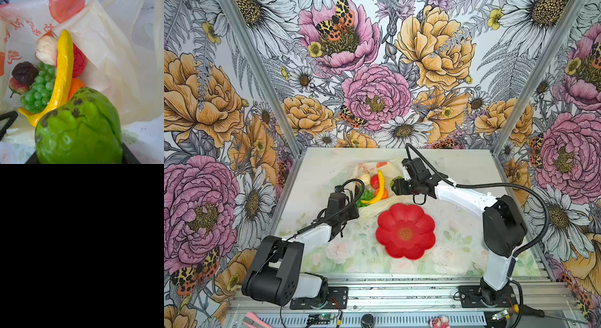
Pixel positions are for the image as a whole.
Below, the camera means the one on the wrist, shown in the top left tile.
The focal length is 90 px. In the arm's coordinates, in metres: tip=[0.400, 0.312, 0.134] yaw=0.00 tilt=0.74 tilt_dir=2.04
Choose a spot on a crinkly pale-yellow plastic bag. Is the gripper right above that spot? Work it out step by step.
Crinkly pale-yellow plastic bag: pixel (103, 49)
Spot straight below the gripper: (101, 120)
Error right in the image ≈ 0.021 m
Error up in the image ≈ 0.106 m
Image right, in the arm's axes = (cos(yaw), sin(yaw)) = (cos(0.00), sin(0.00)) = (1.000, 0.000)
Image up, in the arm's axes = (-sin(yaw), cos(yaw)) = (0.000, 1.000)
Move = error right × image right + error up × image up = 0.021 × (1.000, 0.000) + 0.106 × (0.000, 1.000) = (0.021, 0.106) m
Target = tip + move = (0.400, 0.312) + (0.021, 0.106) = (0.421, 0.418) m
Length of the move = √(0.021² + 0.106²) = 0.108 m
Lined up (within 0.02 m)? 0.108 ≥ 0.02, so no
